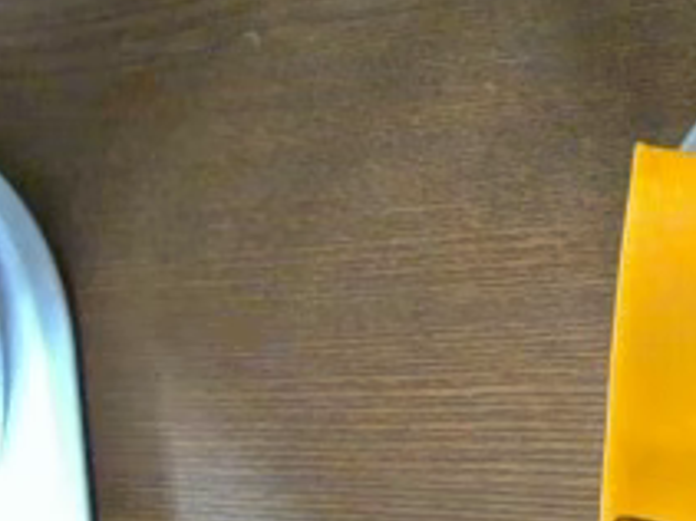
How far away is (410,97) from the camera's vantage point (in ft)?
0.924

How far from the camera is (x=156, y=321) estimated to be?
0.331 meters

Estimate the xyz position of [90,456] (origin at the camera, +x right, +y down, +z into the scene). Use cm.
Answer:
(-7.2, 5.8, 34.6)

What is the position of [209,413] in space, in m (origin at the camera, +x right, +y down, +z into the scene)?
(-0.036, 0.043, 0.321)

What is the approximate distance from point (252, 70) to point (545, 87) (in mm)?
90

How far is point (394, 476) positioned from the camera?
286mm

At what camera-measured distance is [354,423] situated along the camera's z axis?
293 mm

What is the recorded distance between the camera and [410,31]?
0.281 meters

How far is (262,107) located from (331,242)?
0.044 m

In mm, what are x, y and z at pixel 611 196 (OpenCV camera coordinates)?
(63, -15, 250)

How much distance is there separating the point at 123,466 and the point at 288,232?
0.090 meters

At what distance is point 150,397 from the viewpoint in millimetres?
333

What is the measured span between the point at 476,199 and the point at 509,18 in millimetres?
46

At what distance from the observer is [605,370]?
0.251 metres

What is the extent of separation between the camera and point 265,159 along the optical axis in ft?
1.012

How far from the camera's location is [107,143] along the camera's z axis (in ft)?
1.120

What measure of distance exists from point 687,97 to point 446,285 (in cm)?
7.8
